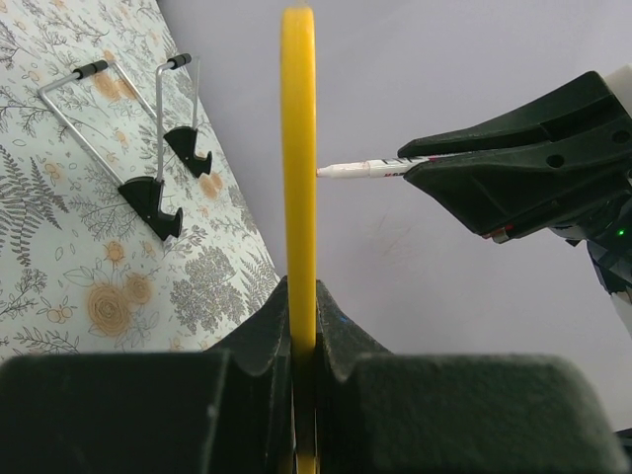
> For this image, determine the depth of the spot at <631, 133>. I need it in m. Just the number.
0.204
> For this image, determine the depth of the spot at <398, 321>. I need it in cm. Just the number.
68.3
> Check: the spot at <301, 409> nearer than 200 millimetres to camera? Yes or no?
Yes
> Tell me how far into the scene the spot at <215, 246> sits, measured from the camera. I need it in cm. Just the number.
51.2
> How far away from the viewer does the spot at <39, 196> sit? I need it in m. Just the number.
0.293
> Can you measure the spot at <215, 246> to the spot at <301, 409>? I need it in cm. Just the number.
43.6
